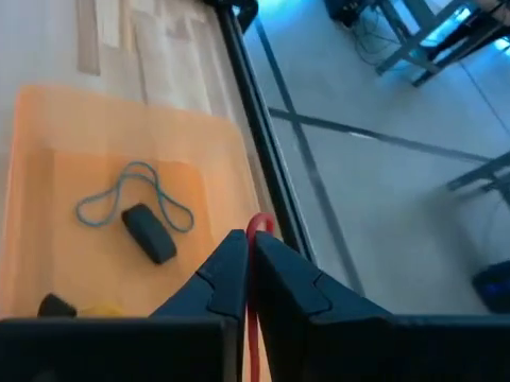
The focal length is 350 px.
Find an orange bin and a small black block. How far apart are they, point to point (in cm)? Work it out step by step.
Orange bin: pixel (86, 132), depth ≈ 29.6 cm
Small black block: pixel (147, 229), depth ≈ 28.4 cm
Offset across the image ≈ 9.9 cm
Depth offset = 29.6 - 28.4 = 1.2 cm
Straight-line distance = √(offset across the image² + depth offset²) = √(9.9² + 1.2²) = 10.0 cm
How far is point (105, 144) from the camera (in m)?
0.315
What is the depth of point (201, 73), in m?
0.448
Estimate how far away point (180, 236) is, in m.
0.319
